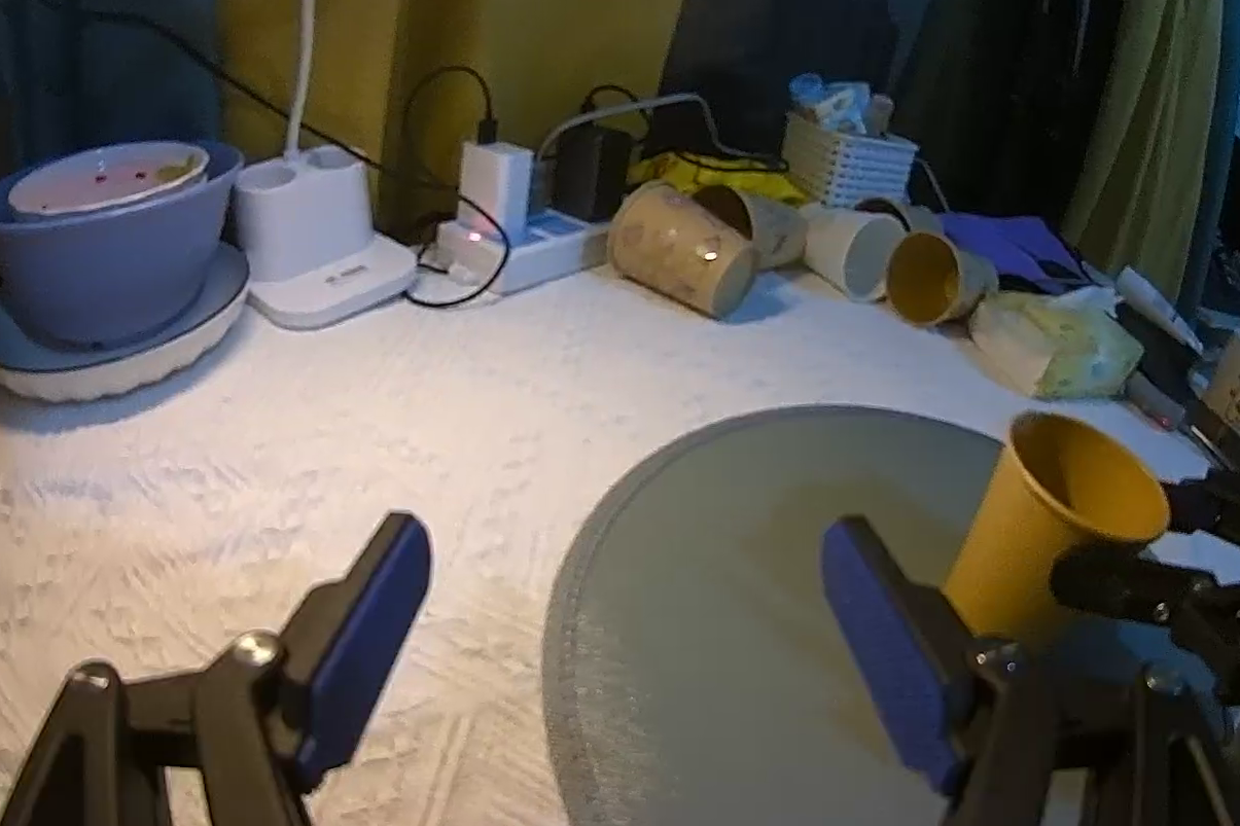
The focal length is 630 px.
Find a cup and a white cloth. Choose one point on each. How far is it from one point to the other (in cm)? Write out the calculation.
Cup: at (673, 247), depth ≈ 39.5 cm
White cloth: at (164, 522), depth ≈ 18.6 cm
Difference in the image plane ≈ 24.5 cm
Depth difference = 39.5 - 18.6 = 20.9 cm
Distance = sqrt(difference in the image plane^2 + depth difference^2) = sqrt(24.5^2 + 20.9^2) = 32.2 cm
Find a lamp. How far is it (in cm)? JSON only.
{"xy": [318, 261], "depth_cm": 35.3}
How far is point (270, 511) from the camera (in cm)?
20.8
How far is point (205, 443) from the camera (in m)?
0.23
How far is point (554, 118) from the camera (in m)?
0.43
